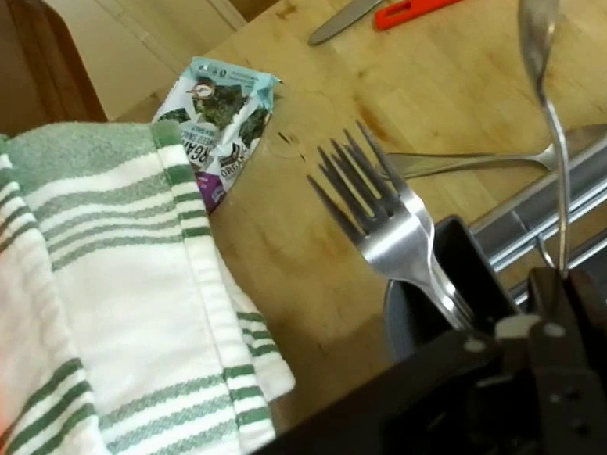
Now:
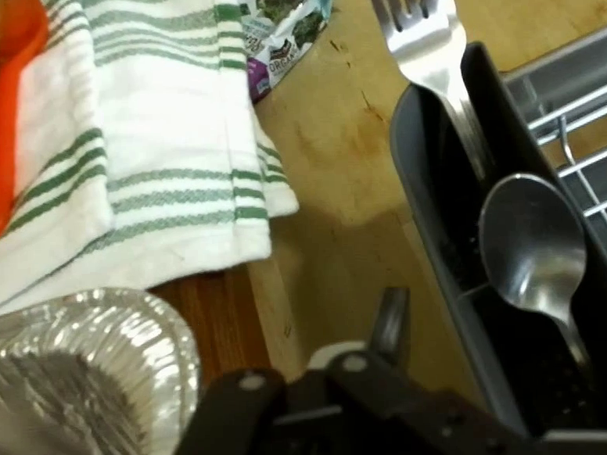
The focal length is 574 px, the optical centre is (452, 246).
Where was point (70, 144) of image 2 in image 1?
[48, 377]
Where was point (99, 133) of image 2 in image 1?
[79, 363]
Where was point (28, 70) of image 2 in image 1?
out of view
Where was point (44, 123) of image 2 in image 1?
[13, 349]
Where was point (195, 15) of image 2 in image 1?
[145, 181]
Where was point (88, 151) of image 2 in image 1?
[72, 387]
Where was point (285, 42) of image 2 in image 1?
[234, 147]
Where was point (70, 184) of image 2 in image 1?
[58, 425]
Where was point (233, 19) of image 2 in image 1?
[187, 181]
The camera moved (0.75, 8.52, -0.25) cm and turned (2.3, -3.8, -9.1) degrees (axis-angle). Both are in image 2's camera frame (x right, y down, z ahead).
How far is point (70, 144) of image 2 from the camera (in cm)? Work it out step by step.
In image 1: (48, 377)
Lens distortion: small
Corrected for the turn = (48, 377) rotated by (-2.3, 3.8, 9.1) degrees = (83, 335)
Disparity in y = 335 − 144 = 191 px
Pixels from centre = 335 − 246 = 89 px
Depth = (focal length × move down − pixels from centre × move ahead) ÷ disparity = (574 × 8.52 − 89 × (-0.25)) ÷ 191 = (4890.48 − (-22.25)) ÷ 191 = 4912.73 ÷ 191 = 25.7 cm
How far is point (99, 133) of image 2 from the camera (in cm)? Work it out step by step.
In image 1: (79, 363)
Lens distortion: small
Corrected for the turn = (79, 363) rotated by (-2.3, 3.8, 9.1) degrees = (114, 326)
Disparity in y = 326 − 133 = 193 px
Pixels from centre = 326 − 246 = 80 px
Depth = (focal length × move down − pixels from centre × move ahead) ÷ disparity = (574 × 8.52 − 80 × (-0.25)) ÷ 193 = (4890.48 − (-20)) ÷ 193 = 4910.48 ÷ 193 = 25.4 cm
